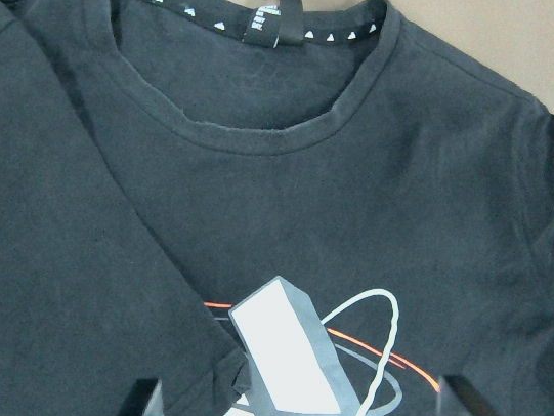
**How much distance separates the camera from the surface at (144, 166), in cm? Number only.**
28.0

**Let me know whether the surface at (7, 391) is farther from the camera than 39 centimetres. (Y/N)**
N

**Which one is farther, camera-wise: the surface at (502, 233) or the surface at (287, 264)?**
surface at (502, 233)

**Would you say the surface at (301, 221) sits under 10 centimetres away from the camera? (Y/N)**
N

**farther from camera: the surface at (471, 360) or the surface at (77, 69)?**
surface at (471, 360)

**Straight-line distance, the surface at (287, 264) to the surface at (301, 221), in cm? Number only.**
3.0

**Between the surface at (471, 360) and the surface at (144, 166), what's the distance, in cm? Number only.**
24.6

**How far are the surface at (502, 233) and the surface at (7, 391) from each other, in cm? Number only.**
33.2

